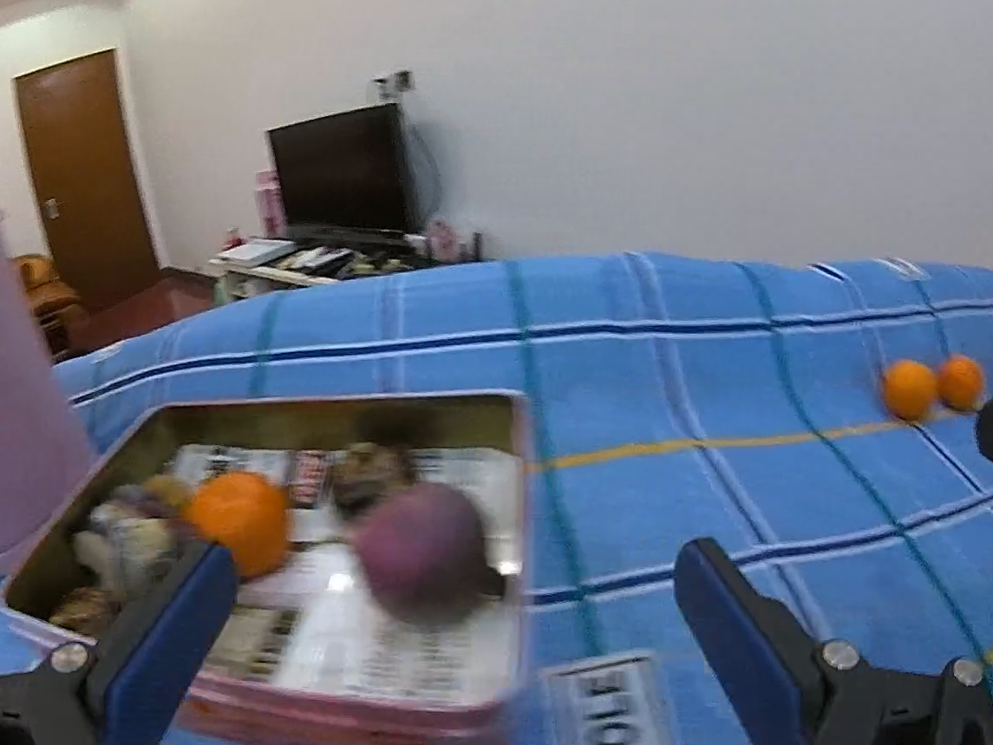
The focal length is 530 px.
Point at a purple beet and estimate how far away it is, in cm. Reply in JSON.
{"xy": [422, 544], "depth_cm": 16.3}
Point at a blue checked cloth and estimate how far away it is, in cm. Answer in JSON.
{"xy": [696, 399], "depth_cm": 27.6}
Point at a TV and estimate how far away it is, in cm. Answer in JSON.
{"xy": [340, 168], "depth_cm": 176.9}
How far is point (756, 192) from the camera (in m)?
1.048
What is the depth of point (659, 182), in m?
1.210
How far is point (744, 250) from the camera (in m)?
1.137
